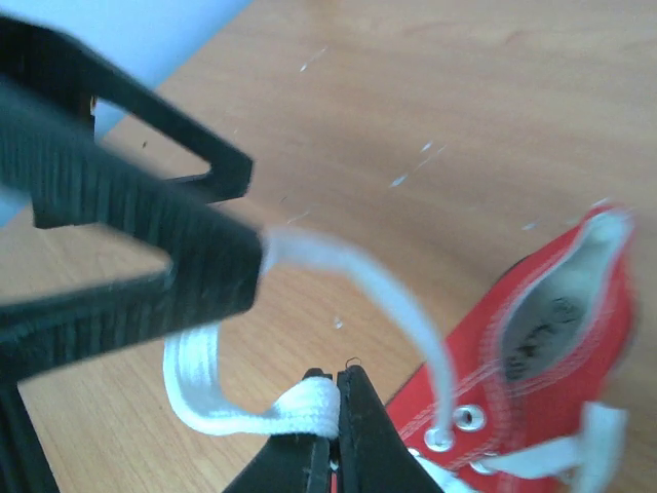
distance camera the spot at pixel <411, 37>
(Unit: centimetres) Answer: Roughly 41.2 centimetres.
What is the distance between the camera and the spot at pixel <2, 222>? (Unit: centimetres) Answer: 50.4 centimetres.
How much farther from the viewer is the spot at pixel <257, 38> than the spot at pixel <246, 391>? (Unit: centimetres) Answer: The spot at pixel <257, 38> sits 26.7 centimetres further back.
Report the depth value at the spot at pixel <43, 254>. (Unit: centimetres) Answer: That's 43.1 centimetres.
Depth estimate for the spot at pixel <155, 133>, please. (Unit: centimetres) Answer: I'd say 48.7 centimetres.
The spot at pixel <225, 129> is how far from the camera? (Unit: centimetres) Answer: Approximately 43.8 centimetres.
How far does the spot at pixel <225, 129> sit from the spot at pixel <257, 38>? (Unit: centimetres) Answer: Approximately 17.6 centimetres.
